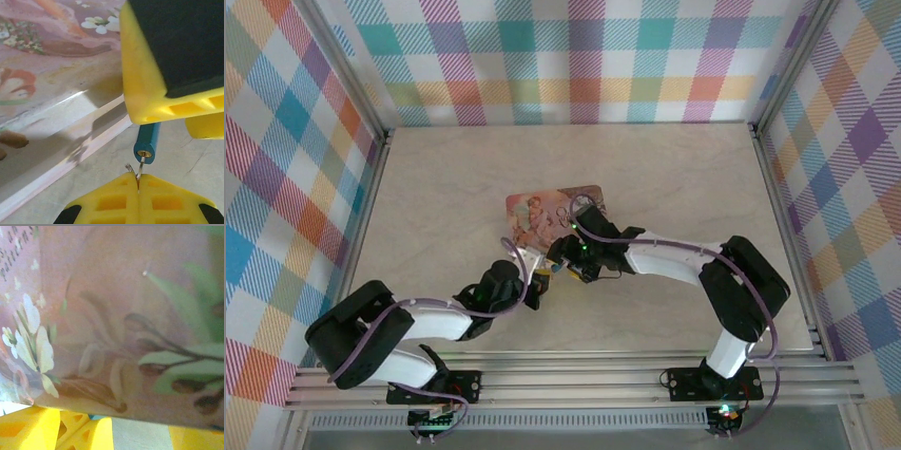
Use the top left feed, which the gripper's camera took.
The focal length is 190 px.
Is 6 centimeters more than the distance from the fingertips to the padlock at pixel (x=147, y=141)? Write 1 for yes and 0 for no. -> 1
